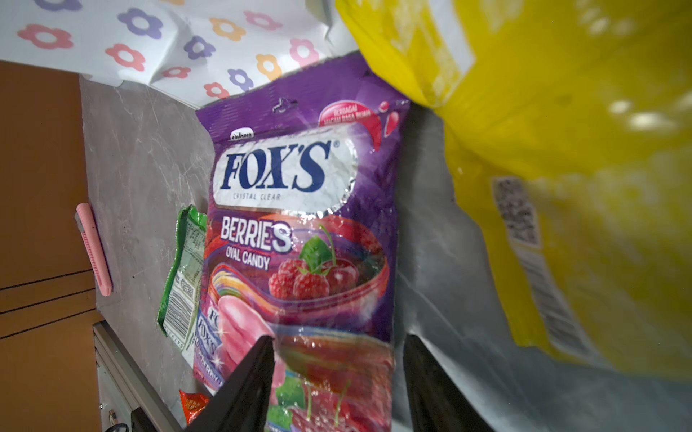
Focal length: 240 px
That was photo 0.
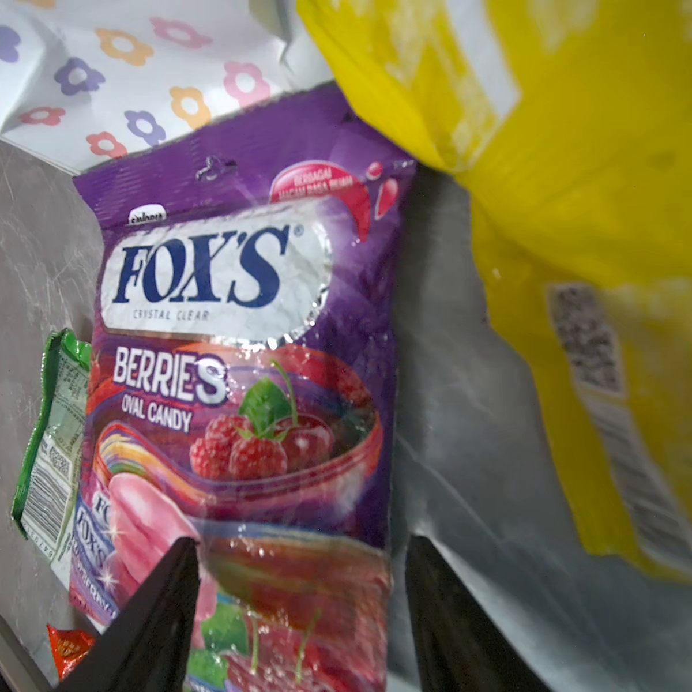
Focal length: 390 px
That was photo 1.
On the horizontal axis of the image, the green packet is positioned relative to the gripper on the left.
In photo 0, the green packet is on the left.
